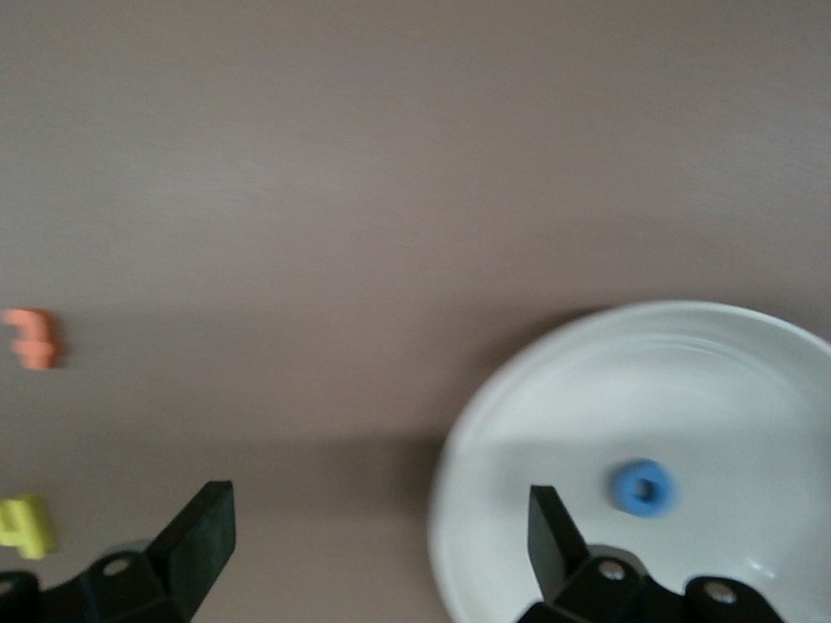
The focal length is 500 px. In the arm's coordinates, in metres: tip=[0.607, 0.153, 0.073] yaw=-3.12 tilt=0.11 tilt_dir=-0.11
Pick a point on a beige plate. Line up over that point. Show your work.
Beige plate: at (727, 377)
Where the gripper would land: (411, 422)
Error right in the picture ≈ 0.139 m
Error up in the picture ≈ 0.024 m
Picture right, in the arm's axes = (cos(yaw), sin(yaw)) = (cos(-3.12), sin(-3.12)) = (-1.000, -0.022)
Picture up, in the arm's axes = (-sin(yaw), cos(yaw)) = (0.022, -1.000)
Move = error right * picture right + error up * picture up = 0.139 * (-1.000, -0.022) + 0.024 * (0.022, -1.000) = (-0.138, -0.027) m
New position = tip + move = (0.607, 0.153) + (-0.138, -0.027) = (0.469, 0.126) m
Distance to move = sqrt((-0.138)^2 + (-0.027)^2) = 0.141 m
Lined up already (within 0.02 m)? 0.141 >= 0.02, so no
